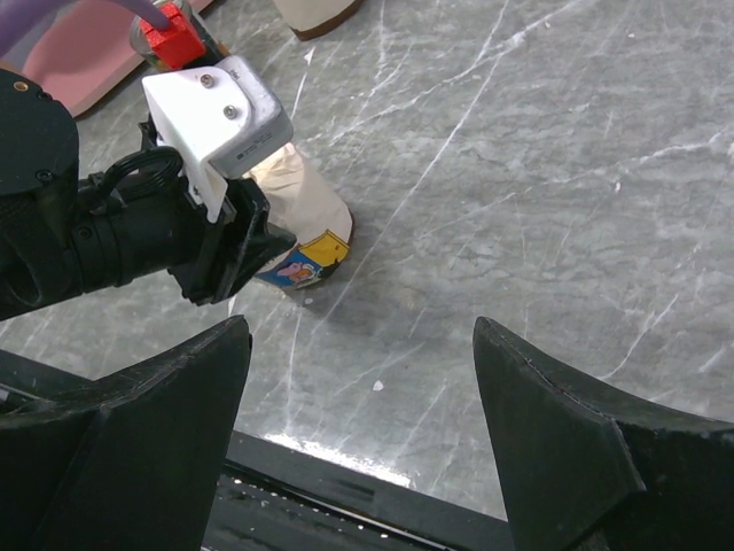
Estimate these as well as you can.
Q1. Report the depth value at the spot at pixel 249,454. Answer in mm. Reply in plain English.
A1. It's roughly 414mm from the lens.

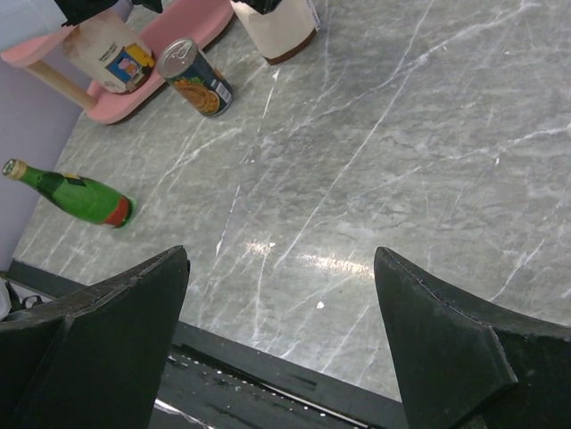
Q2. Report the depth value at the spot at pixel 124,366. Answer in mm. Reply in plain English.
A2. It's roughly 94mm from the lens.

